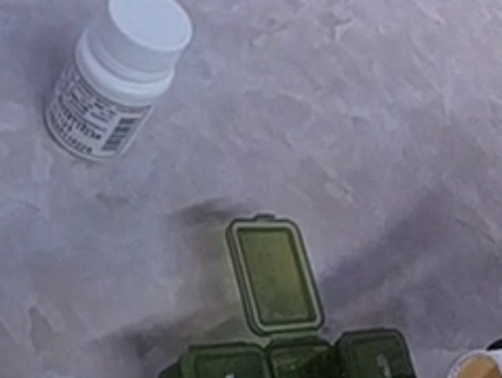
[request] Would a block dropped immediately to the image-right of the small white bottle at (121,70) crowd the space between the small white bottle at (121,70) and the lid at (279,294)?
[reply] yes
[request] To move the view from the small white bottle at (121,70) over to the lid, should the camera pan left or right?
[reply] right
